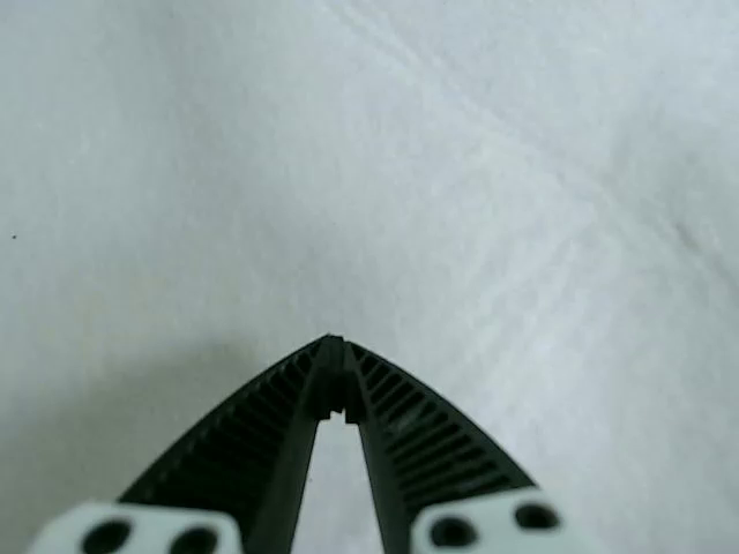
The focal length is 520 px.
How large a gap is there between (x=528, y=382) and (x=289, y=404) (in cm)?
7.5

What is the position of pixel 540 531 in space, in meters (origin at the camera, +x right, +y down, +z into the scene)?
(0.023, 0.035, 0.072)

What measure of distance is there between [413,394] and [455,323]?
5.0cm

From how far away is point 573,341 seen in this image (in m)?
0.152

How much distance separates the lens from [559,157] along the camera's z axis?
16.5cm

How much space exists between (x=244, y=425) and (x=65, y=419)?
7.6cm

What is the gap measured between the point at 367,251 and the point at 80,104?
10.1cm

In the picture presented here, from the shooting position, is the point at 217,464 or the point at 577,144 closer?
the point at 217,464

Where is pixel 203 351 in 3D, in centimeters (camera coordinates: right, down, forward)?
(-4.7, 2.1, 14.8)

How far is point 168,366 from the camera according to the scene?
0.481 ft

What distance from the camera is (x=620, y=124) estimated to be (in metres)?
0.169

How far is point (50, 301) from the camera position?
150 mm

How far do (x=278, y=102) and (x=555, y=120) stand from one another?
0.089 meters

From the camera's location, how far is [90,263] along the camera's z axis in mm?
153

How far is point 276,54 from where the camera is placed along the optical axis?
17.0cm

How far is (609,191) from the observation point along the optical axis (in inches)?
6.43

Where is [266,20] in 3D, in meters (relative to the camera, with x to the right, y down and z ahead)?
(-0.034, -0.085, 0.172)

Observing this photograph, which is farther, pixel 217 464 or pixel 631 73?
pixel 631 73

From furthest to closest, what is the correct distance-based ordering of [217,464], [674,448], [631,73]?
1. [631,73]
2. [674,448]
3. [217,464]

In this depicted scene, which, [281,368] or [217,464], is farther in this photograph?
[281,368]

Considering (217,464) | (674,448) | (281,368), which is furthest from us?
(674,448)

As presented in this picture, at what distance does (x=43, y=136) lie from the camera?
16.1cm

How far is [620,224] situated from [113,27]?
0.173 m
